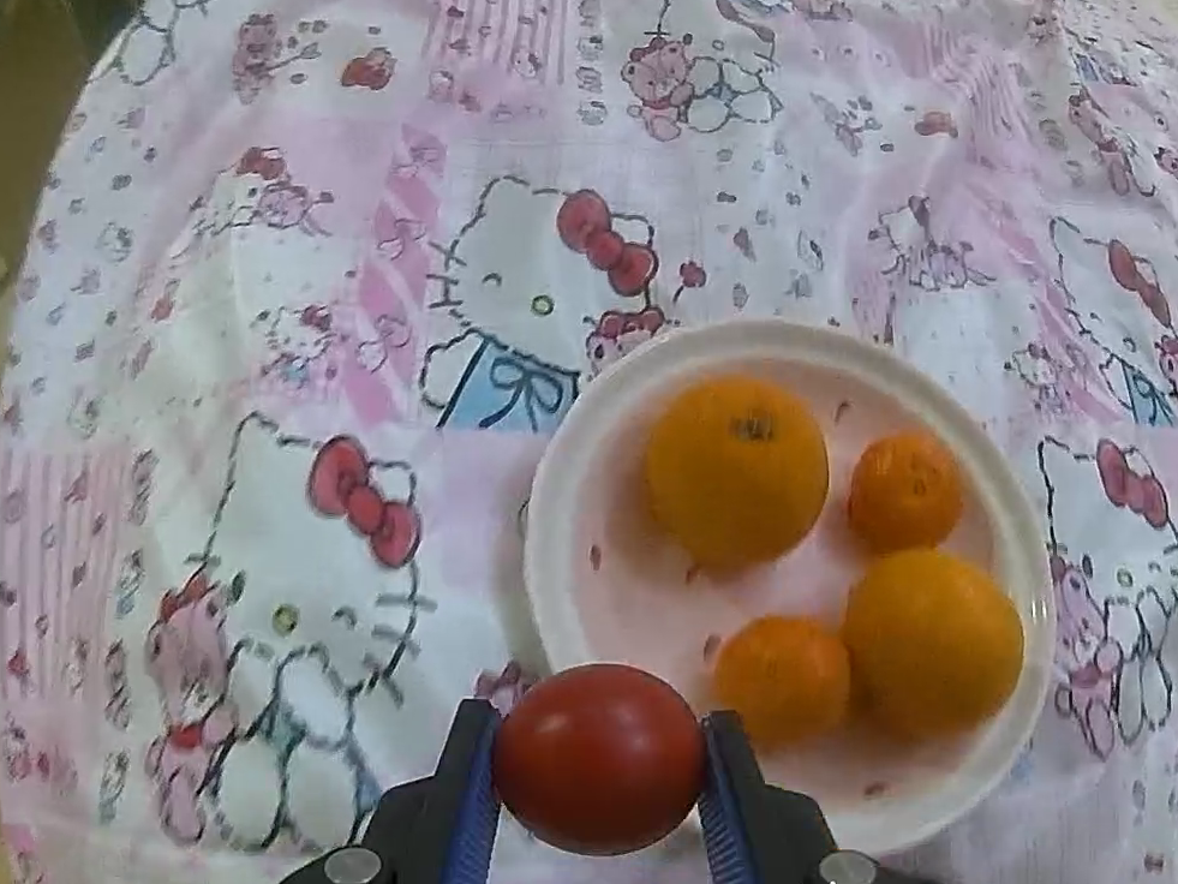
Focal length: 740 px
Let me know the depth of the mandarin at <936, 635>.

20.6 centimetres.

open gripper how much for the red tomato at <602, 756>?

3.1 centimetres.

